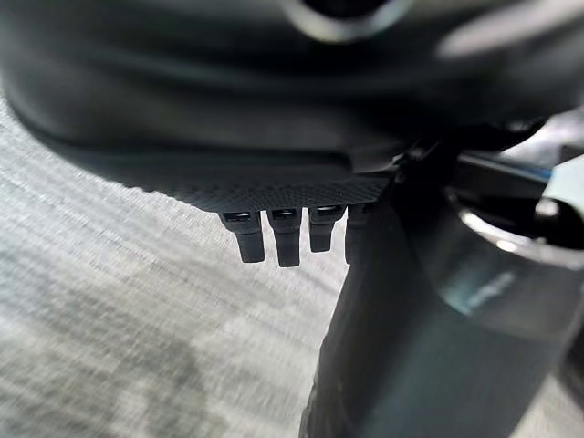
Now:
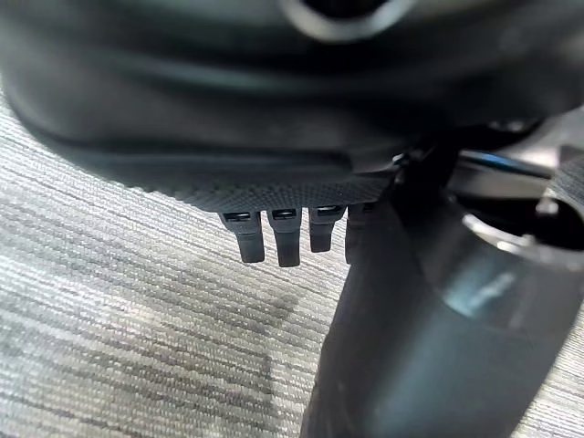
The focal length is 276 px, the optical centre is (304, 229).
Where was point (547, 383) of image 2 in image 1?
hidden
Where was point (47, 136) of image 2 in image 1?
on the gripper
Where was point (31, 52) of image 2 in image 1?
on the gripper
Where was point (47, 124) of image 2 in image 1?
on the gripper
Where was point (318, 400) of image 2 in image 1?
on the gripper
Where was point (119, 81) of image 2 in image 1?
on the gripper
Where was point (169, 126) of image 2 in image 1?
on the gripper
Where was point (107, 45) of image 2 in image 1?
on the gripper
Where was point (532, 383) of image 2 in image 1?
on the gripper
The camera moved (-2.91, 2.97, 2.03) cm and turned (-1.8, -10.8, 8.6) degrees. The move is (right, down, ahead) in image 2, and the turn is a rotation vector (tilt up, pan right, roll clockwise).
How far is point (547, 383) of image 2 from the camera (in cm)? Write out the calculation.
Match in image 1: hidden, so can't triangulate
Estimated depth: about 26.0 cm
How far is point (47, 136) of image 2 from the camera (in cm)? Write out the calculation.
Match in image 1: it moves with the camera, so can't triangulate
Estimated depth: about 5.4 cm
